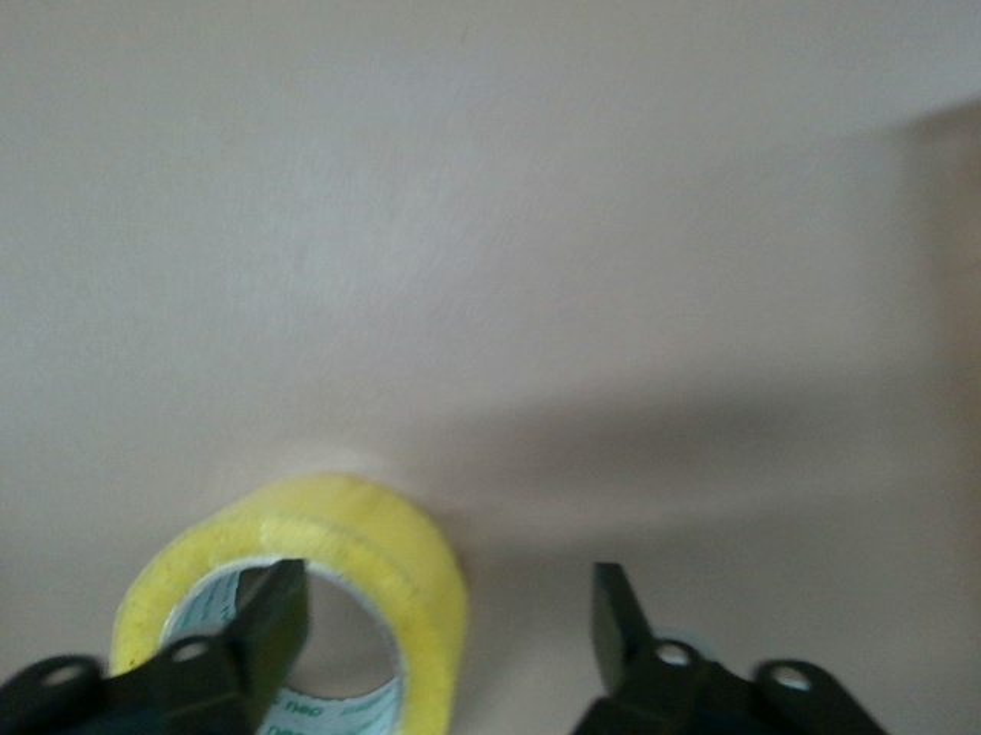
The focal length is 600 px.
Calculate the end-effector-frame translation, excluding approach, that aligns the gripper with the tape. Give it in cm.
2.9cm to the left / 0.8cm up.

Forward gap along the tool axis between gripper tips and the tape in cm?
1.5cm.

